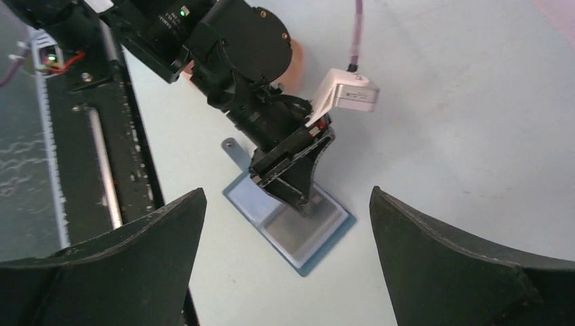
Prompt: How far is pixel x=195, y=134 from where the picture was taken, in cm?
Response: 44.1 cm.

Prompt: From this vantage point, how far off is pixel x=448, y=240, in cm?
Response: 8.4 cm.

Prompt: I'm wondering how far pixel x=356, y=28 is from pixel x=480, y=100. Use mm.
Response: 231 mm.

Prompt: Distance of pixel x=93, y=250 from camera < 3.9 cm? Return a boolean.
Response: False

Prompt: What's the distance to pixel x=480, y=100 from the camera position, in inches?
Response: 17.7 in.

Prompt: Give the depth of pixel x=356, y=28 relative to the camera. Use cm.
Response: 49.9 cm.

